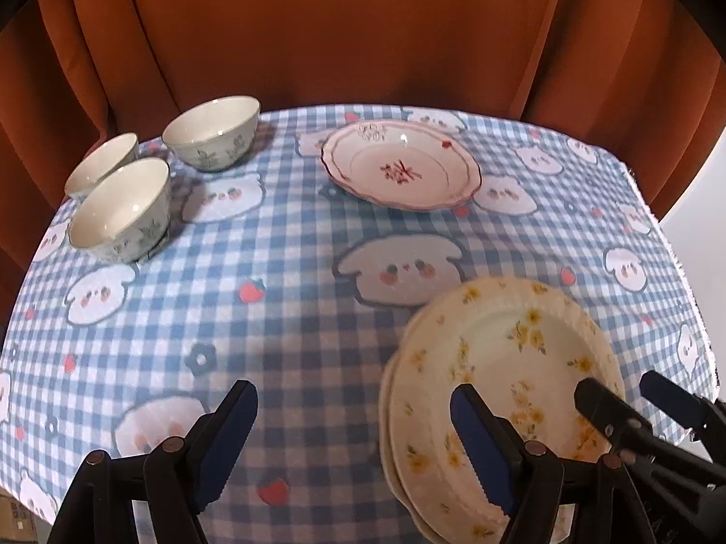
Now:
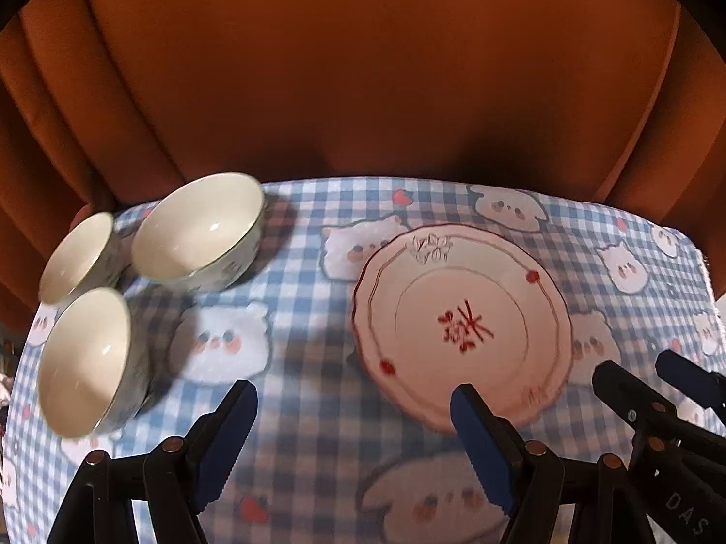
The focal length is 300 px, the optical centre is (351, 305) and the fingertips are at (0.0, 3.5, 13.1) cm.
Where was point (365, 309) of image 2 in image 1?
[329, 155]
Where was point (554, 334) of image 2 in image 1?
[465, 170]
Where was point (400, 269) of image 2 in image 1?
[351, 142]
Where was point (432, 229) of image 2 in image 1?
[372, 122]
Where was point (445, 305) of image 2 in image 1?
[384, 161]
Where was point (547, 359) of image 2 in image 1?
[461, 181]
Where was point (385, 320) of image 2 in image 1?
[343, 164]
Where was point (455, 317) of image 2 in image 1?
[392, 168]
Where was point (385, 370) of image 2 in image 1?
[345, 180]
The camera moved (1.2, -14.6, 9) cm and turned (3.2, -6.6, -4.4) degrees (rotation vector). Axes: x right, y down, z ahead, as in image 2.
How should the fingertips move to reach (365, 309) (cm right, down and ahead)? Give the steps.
Match in image 1: (329, 155)
Lens distortion: too large to triangulate
Estimated depth ≈ 20.8 cm
Right of the camera = (x - centre x) * depth / focal length = (365 - 351) * 20.8 / 300 = 1.0 cm
Down from the camera = (y - centre y) * depth / focal length = (309 - 305) * 20.8 / 300 = 0.3 cm
Offset = (right, down, depth) - fingertips = (1.0, 0.3, 20.8) - (0.0, 3.5, 13.1) = (1.0, -3.2, 7.7) cm
Would the fingertips close on that exact spot? no
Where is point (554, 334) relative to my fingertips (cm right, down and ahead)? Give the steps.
Match in image 1: (465, 170)
Lens distortion: too large to triangulate
Estimated depth ≈ 19.6 cm
Right of the camera ≈ 16.0 cm
Down from the camera ≈ 2.3 cm
Offset = (right, down, depth) - fingertips = (16.0, 2.3, 19.6) - (0.0, 3.5, 13.1) = (16.0, -1.2, 6.5) cm
Would the fingertips close on that exact spot? no
